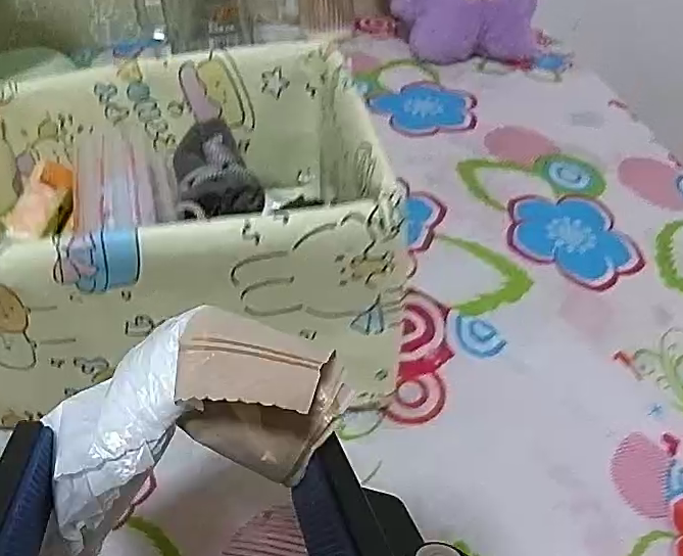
Given 10 centimetres, is point (x=347, y=153) nearer the camera than that?
nope
Need depth of point (x=616, y=278) from the camera. Round it. Don't use digits.
thirty-one centimetres
Does the camera see point (x=457, y=183) from a shorter distance than point (x=218, y=298)?
nope
How far from point (x=582, y=14) is point (x=347, y=153)? Round it. Don't use digits.
fifty-seven centimetres
Who is nearer to the camera, point (x=651, y=330) or point (x=582, y=14)?
point (x=651, y=330)
